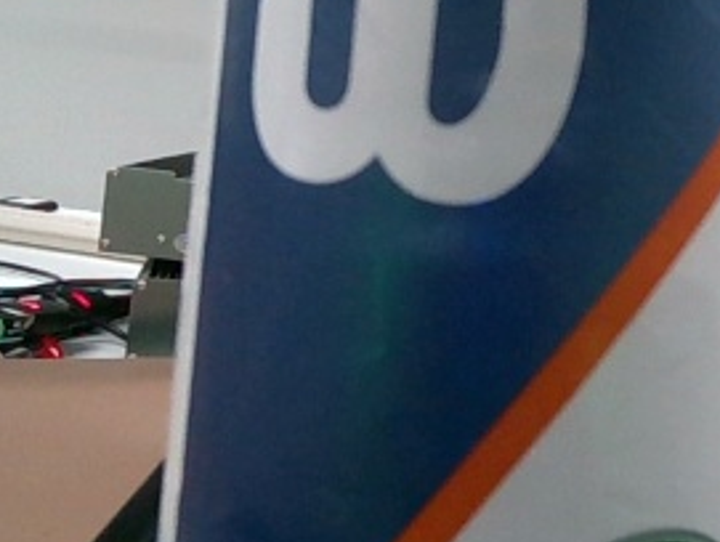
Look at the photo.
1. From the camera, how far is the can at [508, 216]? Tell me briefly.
It's 91 mm away.
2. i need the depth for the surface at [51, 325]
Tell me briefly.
690 mm from the camera.
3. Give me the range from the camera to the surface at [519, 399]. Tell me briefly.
That's 94 mm.
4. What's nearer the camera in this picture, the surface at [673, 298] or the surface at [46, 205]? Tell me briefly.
It looks like the surface at [673, 298] is nearer.
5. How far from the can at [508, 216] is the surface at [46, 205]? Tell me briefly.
Roughly 1226 mm.
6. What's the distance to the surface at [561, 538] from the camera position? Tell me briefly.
97 mm or so.
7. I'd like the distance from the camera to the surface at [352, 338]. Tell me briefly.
Roughly 97 mm from the viewpoint.
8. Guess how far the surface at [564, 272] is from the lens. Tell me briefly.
92 mm or so.
